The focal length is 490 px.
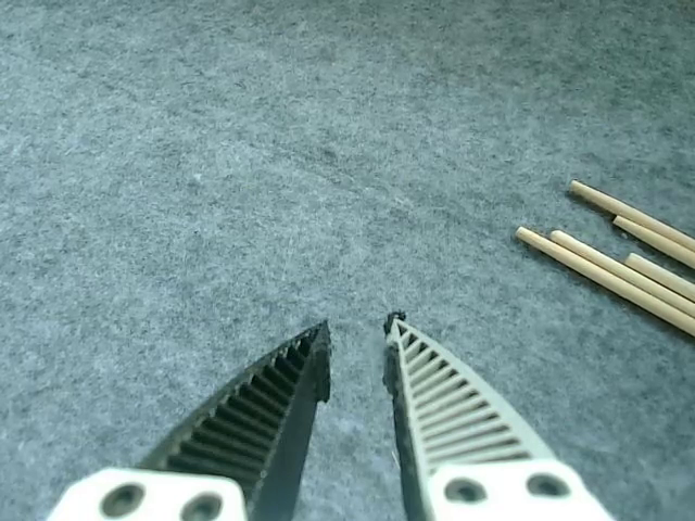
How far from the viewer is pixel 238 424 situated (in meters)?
0.10

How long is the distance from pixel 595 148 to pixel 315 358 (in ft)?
0.57

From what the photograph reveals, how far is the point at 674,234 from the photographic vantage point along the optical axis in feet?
0.64

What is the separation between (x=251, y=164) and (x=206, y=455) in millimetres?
158

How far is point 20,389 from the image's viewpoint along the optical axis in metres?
0.17

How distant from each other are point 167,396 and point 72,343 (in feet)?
0.14

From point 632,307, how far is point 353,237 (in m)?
0.11

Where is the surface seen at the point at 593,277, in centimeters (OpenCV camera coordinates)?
(9.5, 0.7, 18.9)

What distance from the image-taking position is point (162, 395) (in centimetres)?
17.3

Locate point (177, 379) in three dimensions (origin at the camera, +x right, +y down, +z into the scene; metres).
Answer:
(-0.061, 0.043, 0.176)

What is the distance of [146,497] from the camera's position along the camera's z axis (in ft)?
0.23

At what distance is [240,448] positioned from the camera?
89mm

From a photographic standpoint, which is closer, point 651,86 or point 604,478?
point 604,478

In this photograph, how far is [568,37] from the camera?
0.26 meters

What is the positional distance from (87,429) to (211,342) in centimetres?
4.9

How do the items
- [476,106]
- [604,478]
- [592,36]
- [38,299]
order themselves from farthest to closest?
[592,36]
[476,106]
[38,299]
[604,478]

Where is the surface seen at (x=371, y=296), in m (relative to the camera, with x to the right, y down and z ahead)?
(0.010, 0.014, 0.190)

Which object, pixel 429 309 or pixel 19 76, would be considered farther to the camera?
pixel 19 76

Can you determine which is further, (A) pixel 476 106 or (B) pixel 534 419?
(A) pixel 476 106

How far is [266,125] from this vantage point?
0.23 metres

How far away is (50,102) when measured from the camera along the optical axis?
243mm

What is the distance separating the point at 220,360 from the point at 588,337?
135mm

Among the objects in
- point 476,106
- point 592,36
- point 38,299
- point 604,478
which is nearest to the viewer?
point 604,478
